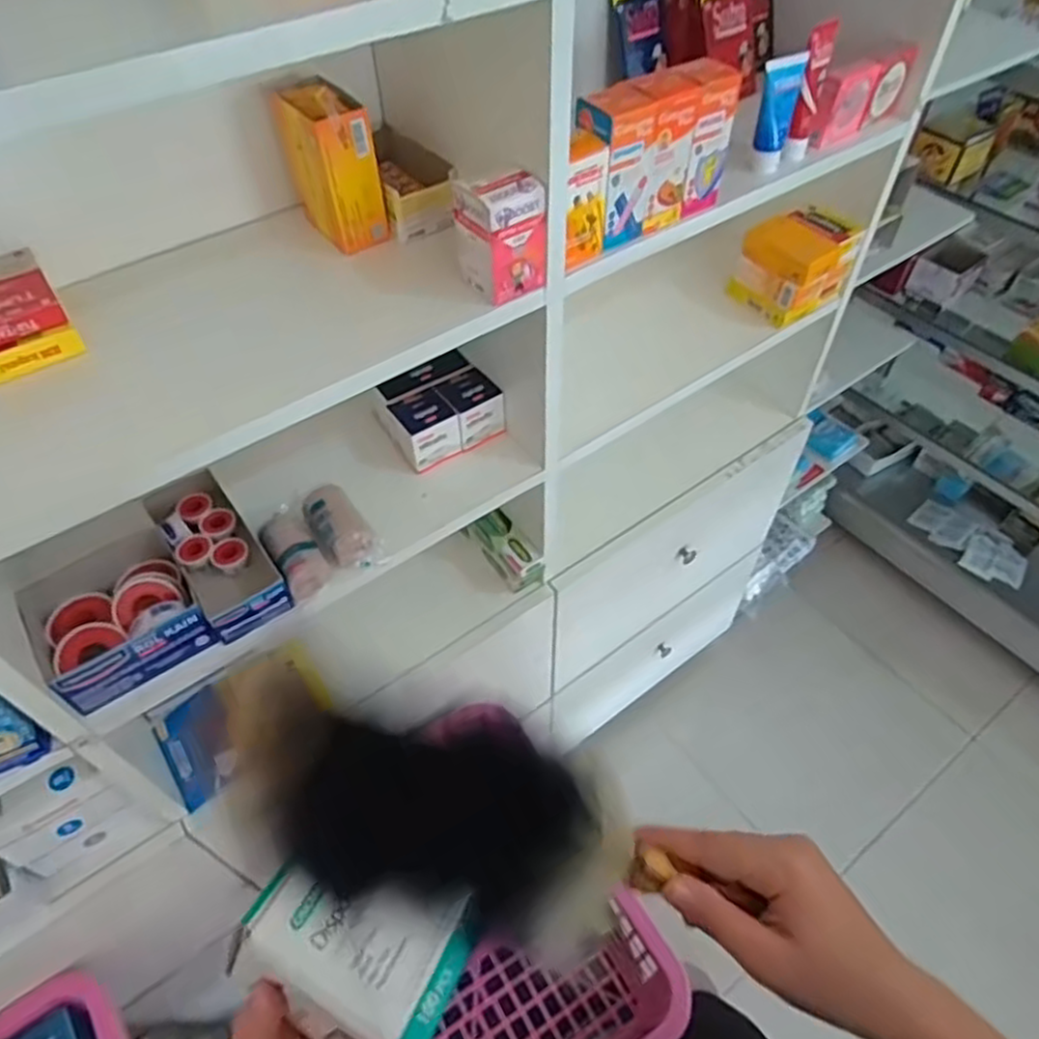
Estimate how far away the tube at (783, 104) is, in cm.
67.6
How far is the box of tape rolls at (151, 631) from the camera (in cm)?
61.7
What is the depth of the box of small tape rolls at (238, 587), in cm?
66.9
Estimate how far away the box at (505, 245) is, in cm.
55.8
